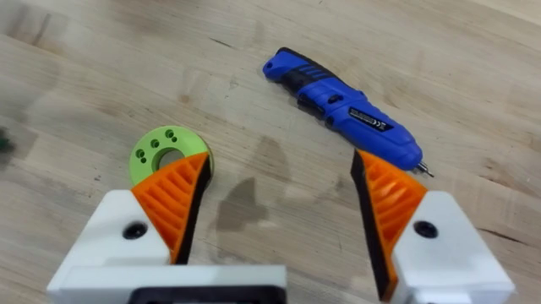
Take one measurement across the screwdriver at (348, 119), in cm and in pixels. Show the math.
Physical size ≈ 4.4 cm
Endpoints: (339, 133), (365, 96)
Apparent size = √((365 − 339)² + (133 − 96)²) = 45 px
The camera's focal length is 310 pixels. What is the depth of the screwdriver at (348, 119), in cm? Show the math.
Distance from the camera = focal length × physical size ÷ apparent size = 310 × 4.4 ÷ 45 = 30.3 cm
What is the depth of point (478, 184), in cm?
32.4
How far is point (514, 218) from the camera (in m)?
0.318
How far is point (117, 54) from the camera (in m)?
0.350
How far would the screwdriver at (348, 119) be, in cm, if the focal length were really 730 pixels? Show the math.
Distance from the camera = focal length × physical size ÷ apparent size = 730 × 4.4 ÷ 45 = 71.4 cm
